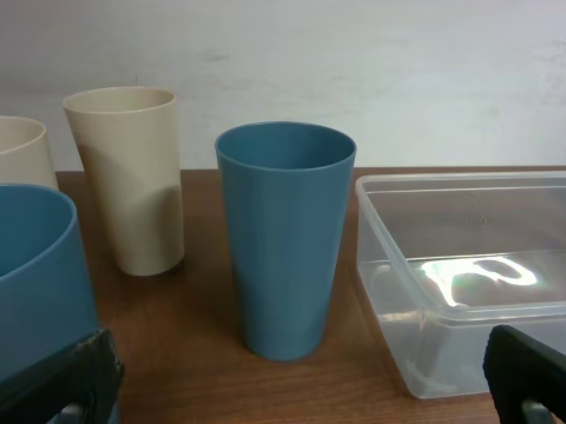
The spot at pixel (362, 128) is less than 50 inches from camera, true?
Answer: yes
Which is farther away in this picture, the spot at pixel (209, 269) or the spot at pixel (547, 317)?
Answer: The spot at pixel (209, 269), it's more distant.
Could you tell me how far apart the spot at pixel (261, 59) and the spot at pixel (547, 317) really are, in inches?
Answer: Around 18.6 inches.
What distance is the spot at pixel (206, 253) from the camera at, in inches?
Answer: Close to 16.4 inches.
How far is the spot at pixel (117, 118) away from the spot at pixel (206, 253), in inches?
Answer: 6.8 inches
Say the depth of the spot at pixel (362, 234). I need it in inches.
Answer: 13.6 inches.
